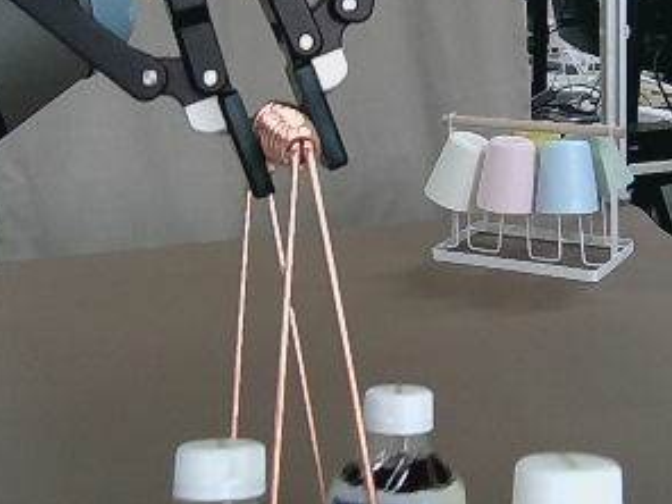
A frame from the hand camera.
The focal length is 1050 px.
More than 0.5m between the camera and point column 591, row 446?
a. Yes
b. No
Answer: a
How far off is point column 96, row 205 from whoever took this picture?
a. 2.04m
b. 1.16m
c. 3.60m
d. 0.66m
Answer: a
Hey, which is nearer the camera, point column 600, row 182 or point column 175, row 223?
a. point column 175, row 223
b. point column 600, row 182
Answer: b
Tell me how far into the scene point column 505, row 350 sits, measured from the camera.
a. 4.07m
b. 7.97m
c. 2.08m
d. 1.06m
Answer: d
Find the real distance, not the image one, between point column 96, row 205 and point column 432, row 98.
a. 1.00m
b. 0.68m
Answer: b
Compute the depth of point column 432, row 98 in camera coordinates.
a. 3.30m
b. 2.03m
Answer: b
